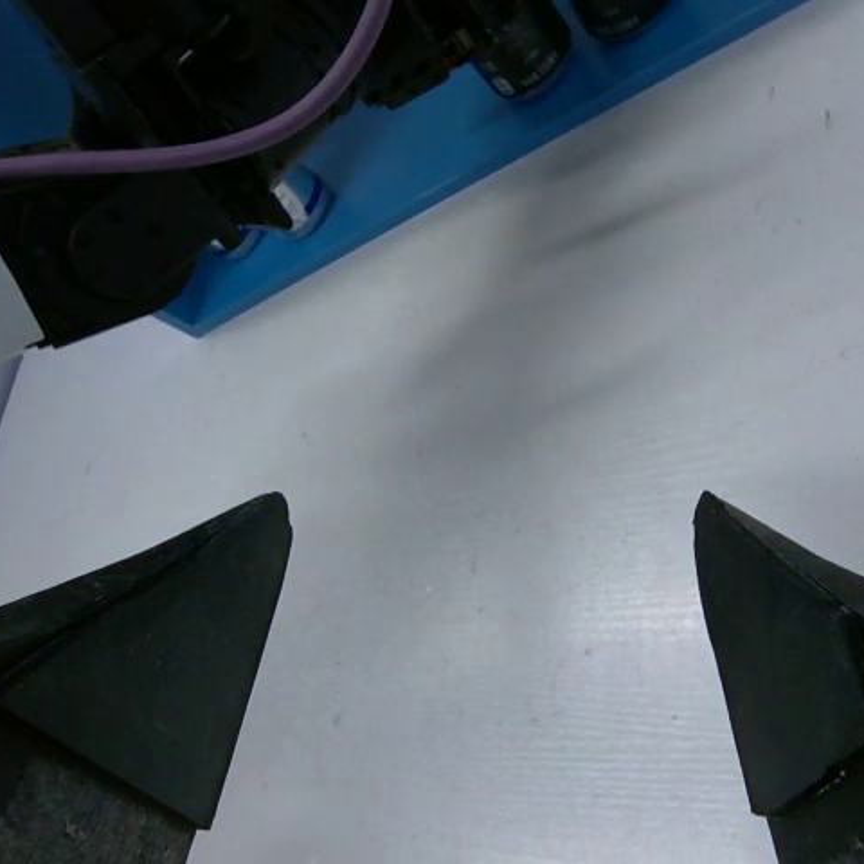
Input: Report fingertip-to-dark can located at (524,49) range. Use inches. Round it.
Output: 13
